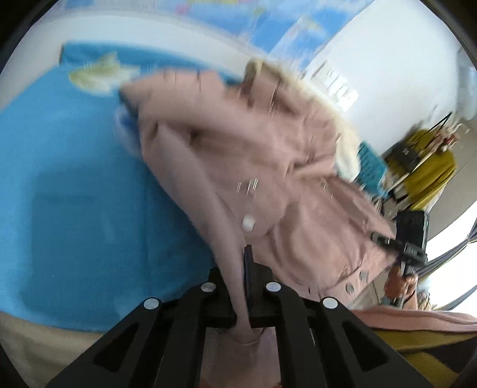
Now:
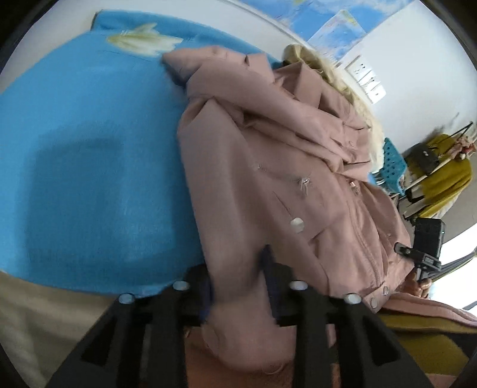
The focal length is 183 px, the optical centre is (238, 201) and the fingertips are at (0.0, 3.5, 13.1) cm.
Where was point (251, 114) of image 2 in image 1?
[199, 130]
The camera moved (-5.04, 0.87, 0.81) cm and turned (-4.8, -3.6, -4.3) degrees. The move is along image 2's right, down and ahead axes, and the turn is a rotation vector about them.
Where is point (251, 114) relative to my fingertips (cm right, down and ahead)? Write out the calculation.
Match in image 1: (199, 130)
Lens distortion: too large to triangulate
Estimated depth ≈ 17.9 cm
Right of the camera ≈ 1.4 cm
Down from the camera ≈ -9.2 cm
From the fingertips = (right, down, depth) − fingertips = (1.4, -9.2, 17.9) − (0.0, 3.5, 13.1) = (1.4, -12.7, 4.8) cm
Between the fingers? no
